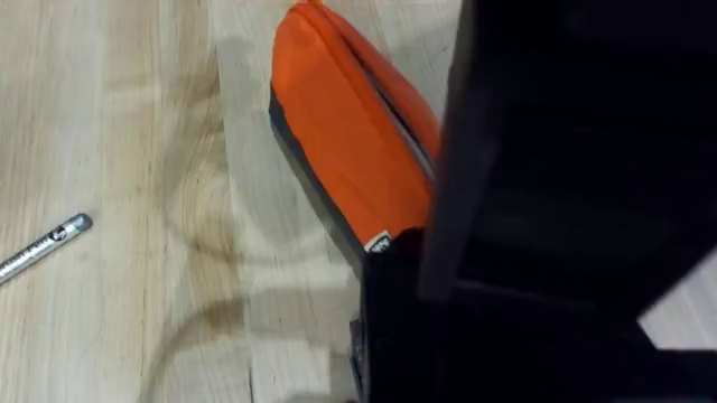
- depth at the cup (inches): not in this picture
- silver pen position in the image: (46, 249)
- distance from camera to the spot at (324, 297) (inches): 10.4
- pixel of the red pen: red pen not found
